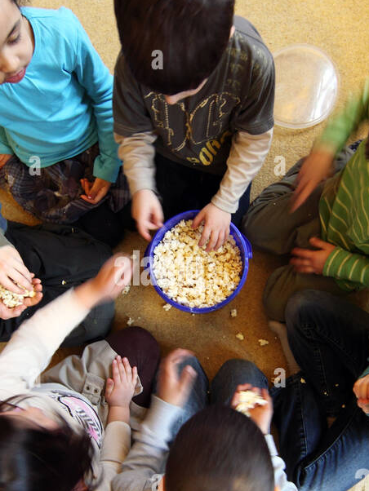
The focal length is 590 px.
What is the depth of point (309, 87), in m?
1.61
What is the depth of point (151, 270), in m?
1.38
